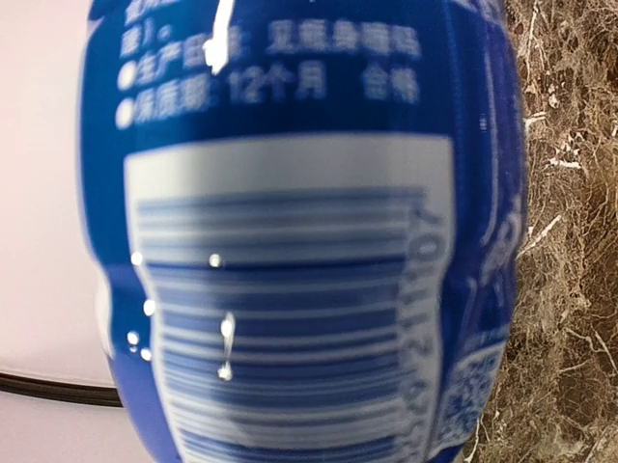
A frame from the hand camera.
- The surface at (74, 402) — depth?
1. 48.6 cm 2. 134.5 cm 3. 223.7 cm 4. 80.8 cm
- 1. 48.6 cm
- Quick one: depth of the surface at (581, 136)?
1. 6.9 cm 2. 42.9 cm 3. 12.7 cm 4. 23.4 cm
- 4. 23.4 cm
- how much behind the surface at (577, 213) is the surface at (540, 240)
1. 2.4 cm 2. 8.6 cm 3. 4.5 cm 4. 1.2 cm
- 3. 4.5 cm
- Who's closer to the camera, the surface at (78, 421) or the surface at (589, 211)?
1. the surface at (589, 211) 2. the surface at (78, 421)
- 1. the surface at (589, 211)
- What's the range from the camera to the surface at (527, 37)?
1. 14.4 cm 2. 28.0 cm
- 2. 28.0 cm
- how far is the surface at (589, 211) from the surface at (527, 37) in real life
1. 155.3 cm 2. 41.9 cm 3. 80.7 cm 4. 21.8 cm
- 4. 21.8 cm
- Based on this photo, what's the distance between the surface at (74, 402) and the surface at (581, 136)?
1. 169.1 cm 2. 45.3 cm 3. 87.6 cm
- 3. 87.6 cm
